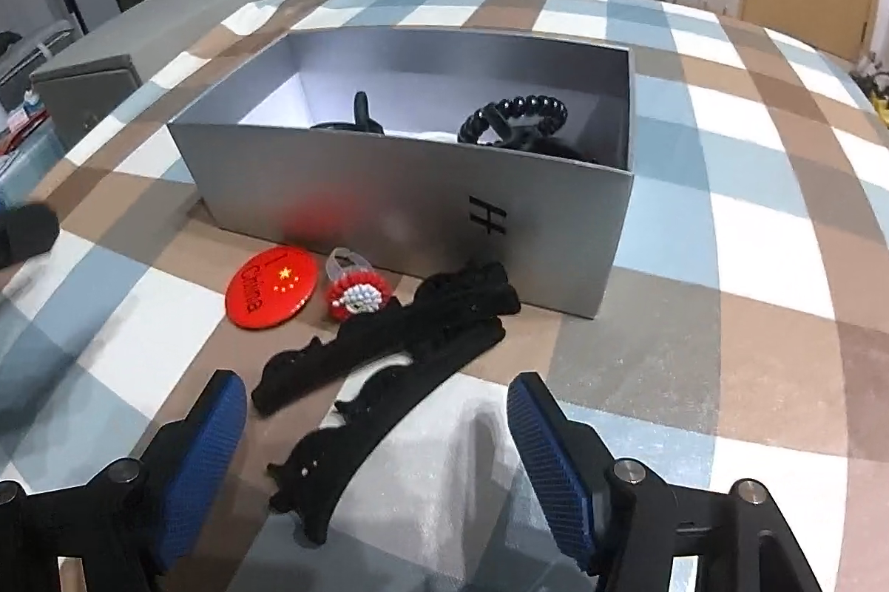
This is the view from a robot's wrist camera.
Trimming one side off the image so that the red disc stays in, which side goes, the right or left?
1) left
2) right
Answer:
2
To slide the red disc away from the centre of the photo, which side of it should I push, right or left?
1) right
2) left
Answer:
1
